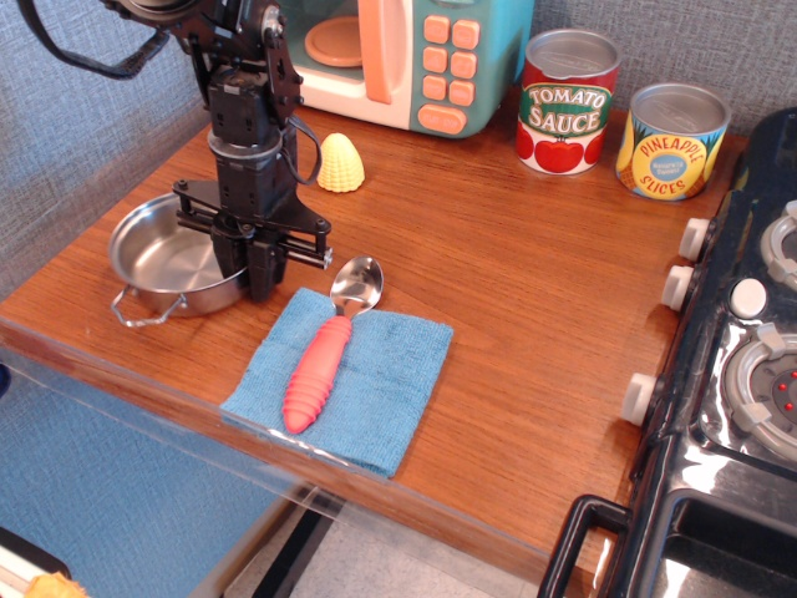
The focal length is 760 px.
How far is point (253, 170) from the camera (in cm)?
41.7
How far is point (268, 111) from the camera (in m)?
0.407
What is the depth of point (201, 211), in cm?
47.0
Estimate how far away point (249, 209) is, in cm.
43.6
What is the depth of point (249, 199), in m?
0.431
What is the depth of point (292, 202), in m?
0.453
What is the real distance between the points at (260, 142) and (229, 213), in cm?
5.3
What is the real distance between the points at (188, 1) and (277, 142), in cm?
12.4
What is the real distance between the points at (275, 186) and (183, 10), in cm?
15.2
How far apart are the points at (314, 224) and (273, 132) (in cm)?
5.6
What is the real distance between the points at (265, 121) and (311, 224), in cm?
6.4
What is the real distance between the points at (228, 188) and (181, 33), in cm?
10.3
